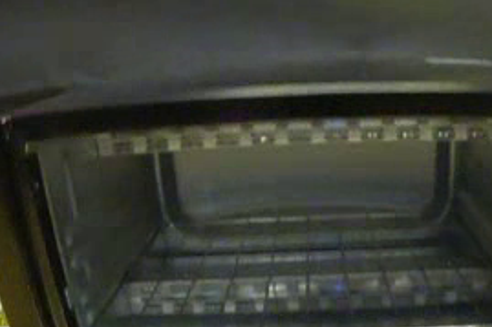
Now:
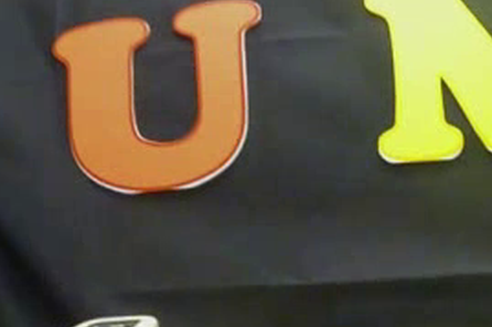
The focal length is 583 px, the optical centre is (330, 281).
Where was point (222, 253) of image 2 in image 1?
[3, 62]
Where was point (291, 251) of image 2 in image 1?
[84, 52]
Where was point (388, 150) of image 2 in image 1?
out of view
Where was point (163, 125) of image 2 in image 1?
out of view
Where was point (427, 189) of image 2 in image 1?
out of view
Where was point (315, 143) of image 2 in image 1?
out of view
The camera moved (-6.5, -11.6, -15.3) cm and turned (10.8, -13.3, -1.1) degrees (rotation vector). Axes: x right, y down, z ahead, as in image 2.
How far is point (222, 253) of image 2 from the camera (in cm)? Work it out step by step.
Match in image 1: (3, 62)
Lens distortion: too large to triangulate
Depth by eye: about 74.9 cm
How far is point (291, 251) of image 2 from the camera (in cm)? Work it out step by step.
Match in image 1: (84, 52)
Lens distortion: too large to triangulate
Depth by eye: about 74.1 cm
